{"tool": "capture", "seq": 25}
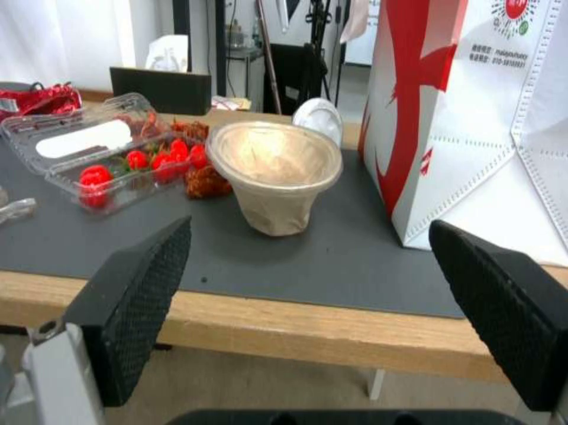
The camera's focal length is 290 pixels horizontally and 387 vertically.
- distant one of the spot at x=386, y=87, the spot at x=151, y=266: the spot at x=386, y=87
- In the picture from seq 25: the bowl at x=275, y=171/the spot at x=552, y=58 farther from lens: the bowl at x=275, y=171
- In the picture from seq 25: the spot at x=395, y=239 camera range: 33.9 cm
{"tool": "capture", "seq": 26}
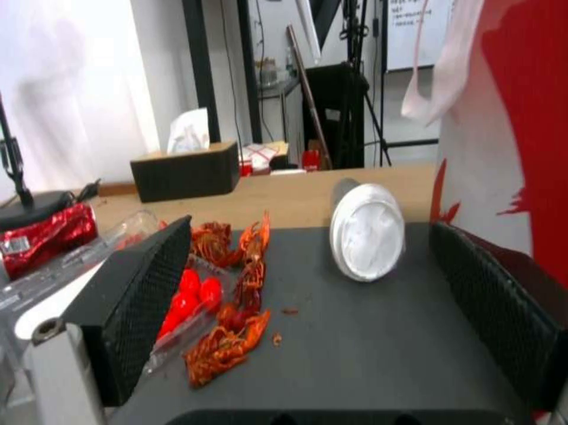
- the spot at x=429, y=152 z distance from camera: 254.2 cm
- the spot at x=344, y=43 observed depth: 240.3 cm
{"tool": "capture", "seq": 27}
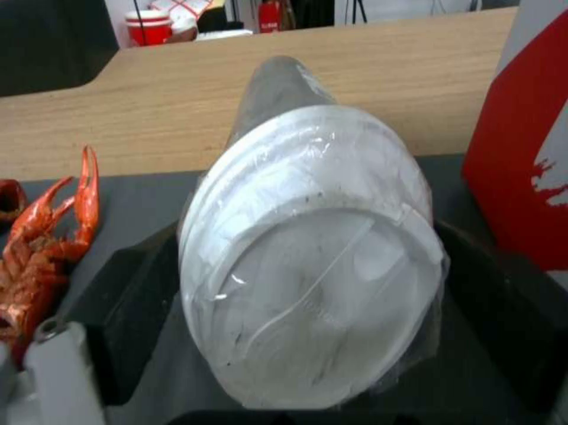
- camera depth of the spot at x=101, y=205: 21.3 cm
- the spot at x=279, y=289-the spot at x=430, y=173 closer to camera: the spot at x=279, y=289
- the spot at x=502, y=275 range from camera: 8.2 cm
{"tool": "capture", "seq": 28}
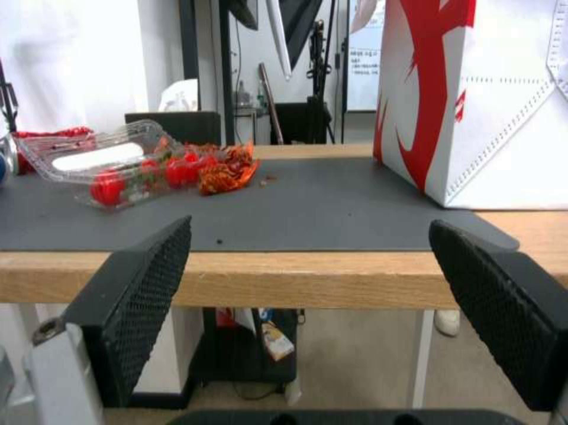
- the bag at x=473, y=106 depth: 27.2 cm
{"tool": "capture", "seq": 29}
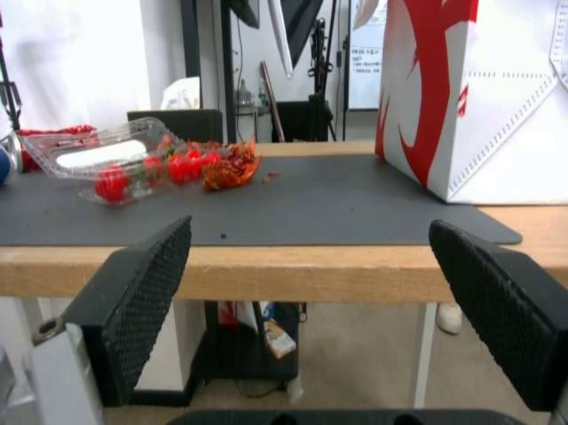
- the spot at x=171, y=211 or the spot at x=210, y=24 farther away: the spot at x=210, y=24
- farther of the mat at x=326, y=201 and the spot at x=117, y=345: the mat at x=326, y=201
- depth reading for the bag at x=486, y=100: 27.2 cm
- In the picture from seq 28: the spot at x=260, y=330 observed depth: 119.8 cm
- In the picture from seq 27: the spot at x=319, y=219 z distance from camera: 7.4 cm
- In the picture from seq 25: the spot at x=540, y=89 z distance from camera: 27.5 cm
